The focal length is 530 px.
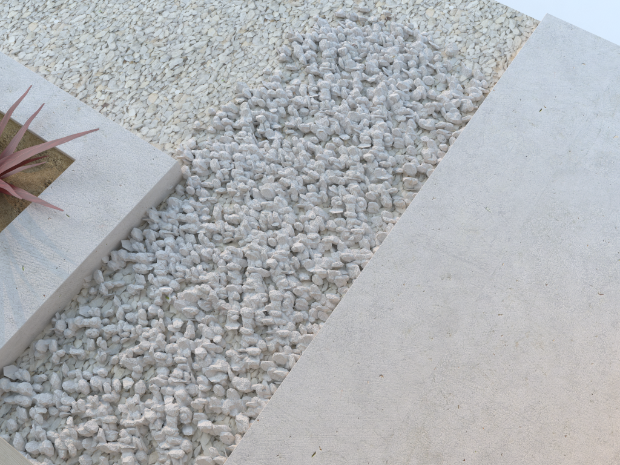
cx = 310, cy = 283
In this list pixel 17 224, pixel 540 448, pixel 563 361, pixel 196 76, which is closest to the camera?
pixel 540 448

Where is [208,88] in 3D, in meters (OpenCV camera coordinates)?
(-0.45, -0.86, 2.36)

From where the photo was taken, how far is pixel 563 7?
344cm

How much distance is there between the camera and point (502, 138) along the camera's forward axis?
7.20 ft

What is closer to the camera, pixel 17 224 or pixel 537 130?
pixel 17 224

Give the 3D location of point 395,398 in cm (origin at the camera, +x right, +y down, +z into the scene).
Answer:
(29, 38, 179)

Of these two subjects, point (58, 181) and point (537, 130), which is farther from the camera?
point (537, 130)

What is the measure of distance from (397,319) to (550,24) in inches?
63.8

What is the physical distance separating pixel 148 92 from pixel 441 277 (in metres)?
1.50

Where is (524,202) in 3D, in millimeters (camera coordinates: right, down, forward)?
(834, -313, 2077)

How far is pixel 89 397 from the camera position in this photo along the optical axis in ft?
5.94

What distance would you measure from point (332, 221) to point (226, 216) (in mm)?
413

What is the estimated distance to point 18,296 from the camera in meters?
1.86

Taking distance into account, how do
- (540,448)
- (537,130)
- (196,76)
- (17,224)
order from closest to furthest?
(540,448)
(17,224)
(537,130)
(196,76)

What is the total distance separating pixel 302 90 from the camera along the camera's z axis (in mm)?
2315

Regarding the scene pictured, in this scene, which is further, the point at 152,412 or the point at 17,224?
the point at 17,224

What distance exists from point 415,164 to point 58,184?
4.58 feet

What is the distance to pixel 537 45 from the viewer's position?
7.83 feet

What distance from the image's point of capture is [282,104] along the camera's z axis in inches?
90.2

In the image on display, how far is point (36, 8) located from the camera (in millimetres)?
2547

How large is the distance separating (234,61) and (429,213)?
115 cm

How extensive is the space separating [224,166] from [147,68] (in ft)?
2.22

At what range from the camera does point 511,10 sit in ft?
8.35
